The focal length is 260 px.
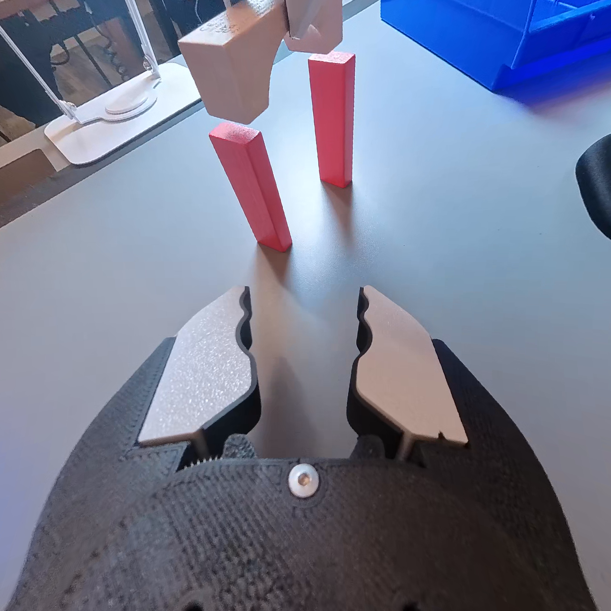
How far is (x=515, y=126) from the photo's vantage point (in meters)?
0.245

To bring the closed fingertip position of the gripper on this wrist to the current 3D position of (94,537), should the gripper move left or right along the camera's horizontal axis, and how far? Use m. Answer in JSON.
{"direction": "left", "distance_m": 0.037}

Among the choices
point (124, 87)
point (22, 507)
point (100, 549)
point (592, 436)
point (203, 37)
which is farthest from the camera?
point (124, 87)

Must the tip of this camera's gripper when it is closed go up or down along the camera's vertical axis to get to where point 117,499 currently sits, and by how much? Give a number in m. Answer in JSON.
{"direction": "down", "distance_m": 0.047}

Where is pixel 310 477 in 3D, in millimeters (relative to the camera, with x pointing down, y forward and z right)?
(35, 52, 1)

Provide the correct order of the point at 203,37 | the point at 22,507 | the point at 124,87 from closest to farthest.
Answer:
the point at 203,37
the point at 22,507
the point at 124,87

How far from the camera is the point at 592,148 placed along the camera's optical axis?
0.202 meters

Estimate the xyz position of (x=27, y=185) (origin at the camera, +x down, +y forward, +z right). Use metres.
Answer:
(-0.149, 0.317, -0.345)

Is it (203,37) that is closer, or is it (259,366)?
(203,37)

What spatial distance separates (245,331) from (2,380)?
0.758 ft

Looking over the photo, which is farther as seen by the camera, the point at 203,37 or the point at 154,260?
the point at 154,260

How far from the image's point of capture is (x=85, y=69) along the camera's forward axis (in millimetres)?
2424

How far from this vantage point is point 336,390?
0.521ft

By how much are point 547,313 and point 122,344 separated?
295 mm

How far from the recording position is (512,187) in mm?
213

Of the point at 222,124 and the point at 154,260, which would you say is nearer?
the point at 222,124

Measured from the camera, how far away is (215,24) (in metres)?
0.112

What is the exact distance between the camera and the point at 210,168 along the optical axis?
28.2 cm

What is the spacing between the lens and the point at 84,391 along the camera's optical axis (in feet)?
0.596

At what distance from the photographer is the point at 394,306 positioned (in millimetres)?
109

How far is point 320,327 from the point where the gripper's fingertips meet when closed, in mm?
44

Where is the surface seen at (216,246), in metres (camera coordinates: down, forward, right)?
(-0.052, 0.228, -0.079)

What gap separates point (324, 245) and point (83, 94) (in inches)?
131.51

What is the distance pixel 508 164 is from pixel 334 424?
263 mm

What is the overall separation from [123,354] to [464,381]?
21.6 cm

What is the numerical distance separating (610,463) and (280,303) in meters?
0.198

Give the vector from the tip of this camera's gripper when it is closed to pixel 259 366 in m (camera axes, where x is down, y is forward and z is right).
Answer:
(0.050, 0.028, -0.030)
